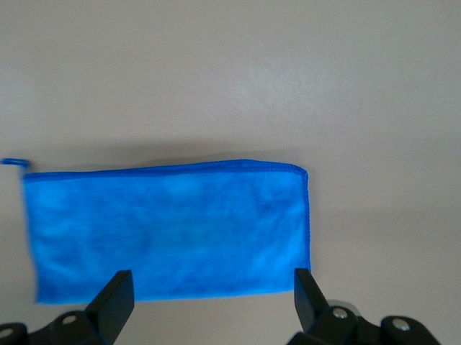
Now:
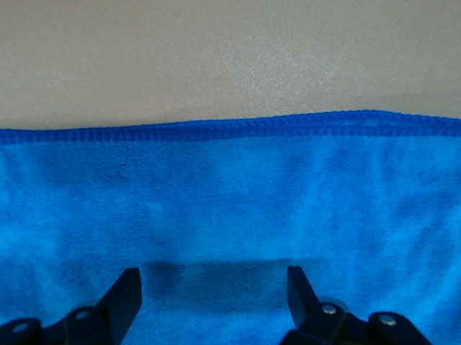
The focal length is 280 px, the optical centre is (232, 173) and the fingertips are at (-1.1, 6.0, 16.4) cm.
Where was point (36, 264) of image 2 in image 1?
[77, 239]
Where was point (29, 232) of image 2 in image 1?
[75, 223]
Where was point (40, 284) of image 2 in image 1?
[82, 249]
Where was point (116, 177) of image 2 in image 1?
[119, 194]
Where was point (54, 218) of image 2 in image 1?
[87, 216]
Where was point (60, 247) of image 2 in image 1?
[90, 230]
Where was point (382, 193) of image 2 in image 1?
[253, 201]
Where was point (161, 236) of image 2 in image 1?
[143, 224]
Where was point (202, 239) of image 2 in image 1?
[164, 225]
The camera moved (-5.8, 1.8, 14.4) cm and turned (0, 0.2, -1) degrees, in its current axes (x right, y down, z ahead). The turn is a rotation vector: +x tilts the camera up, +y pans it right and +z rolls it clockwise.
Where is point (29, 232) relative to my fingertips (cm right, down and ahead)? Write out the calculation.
Same point in image 1: (75, 223)
Lens distortion: small
Corrected for the turn = (75, 223) rotated by (0, -0.2, 1) degrees = (73, 220)
Disparity in x = 73 - 29 = 44 px
Pixels from centre = 73 - 232 = -159 px
Depth = (focal length * move right - pixels from centre * move ahead) / disparity = (280 * (-5.8) - (-159) * 14.4) / 44 = (-1624 - (-2289.6)) / 44 = 665.6 / 44 = 15.1 cm
Right of the camera = (x - centre x) * depth / focal length = (29 - 232) * 15.1 / 280 = -10.9 cm
Down from the camera = (y - centre y) * depth / focal length = (232 - 173) * 15.1 / 280 = 3.2 cm
From the fingertips = (right, down, depth) - fingertips = (-10.9, 3.2, 15.1) - (-1.1, 6.0, 16.4) = (-9.8, -2.8, -1.3) cm
Between the fingers? no
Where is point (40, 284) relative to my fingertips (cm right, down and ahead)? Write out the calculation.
Same point in image 1: (82, 249)
Lens distortion: small
Corrected for the turn = (82, 249) rotated by (0, -0.2, 1) degrees = (79, 247)
Disparity in x = 79 - 40 = 39 px
Pixels from centre = 79 - 232 = -153 px
Depth = (focal length * move right - pixels from centre * move ahead) / disparity = (280 * (-5.8) - (-153) * 14.4) / 39 = (-1624 - (-2203.2)) / 39 = 579.2 / 39 = 14.9 cm
Right of the camera = (x - centre x) * depth / focal length = (40 - 232) * 14.9 / 280 = -10.2 cm
Down from the camera = (y - centre y) * depth / focal length = (284 - 173) * 14.9 / 280 = 5.9 cm
From the fingertips = (right, down, depth) - fingertips = (-10.2, 5.9, 14.9) - (-1.1, 6.0, 16.4) = (-9.1, -0.1, -1.5) cm
Between the fingers? no
